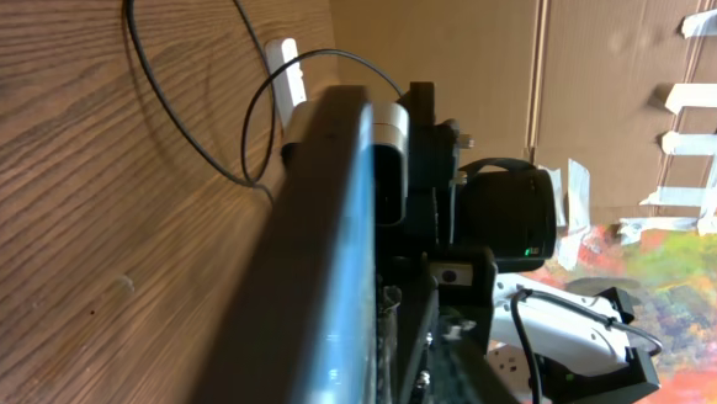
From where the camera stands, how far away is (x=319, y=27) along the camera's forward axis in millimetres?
772

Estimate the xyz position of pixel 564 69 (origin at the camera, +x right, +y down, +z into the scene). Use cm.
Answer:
(44.2, -28.4, 83.9)

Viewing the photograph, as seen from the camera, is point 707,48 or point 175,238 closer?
point 175,238

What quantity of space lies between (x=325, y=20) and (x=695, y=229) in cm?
103.0

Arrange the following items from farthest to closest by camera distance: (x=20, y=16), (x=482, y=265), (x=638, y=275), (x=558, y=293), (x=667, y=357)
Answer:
(x=667, y=357) > (x=638, y=275) > (x=558, y=293) > (x=20, y=16) > (x=482, y=265)

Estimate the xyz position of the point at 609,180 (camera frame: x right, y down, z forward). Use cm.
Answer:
(60.6, -5.2, 94.1)

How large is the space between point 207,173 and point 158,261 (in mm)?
101

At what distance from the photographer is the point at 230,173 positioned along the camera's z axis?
0.422m

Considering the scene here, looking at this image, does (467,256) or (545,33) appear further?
(545,33)

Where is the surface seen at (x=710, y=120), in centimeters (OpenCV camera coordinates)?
(77.3, -18.0, 84.5)

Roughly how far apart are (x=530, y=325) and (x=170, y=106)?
0.348 m

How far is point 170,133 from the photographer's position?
1.079 ft

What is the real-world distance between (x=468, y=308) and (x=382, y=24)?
0.798 metres

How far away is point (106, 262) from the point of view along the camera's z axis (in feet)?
0.857

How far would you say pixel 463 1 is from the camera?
81.0cm

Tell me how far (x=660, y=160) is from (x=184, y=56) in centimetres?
102.0

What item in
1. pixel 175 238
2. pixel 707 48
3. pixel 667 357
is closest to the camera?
pixel 175 238

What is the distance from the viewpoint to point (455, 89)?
2.920ft

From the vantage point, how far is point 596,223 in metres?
0.999

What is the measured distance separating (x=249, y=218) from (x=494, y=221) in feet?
1.012

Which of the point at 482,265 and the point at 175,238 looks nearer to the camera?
the point at 482,265

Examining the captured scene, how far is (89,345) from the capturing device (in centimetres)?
24.7

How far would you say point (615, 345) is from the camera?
0.346m
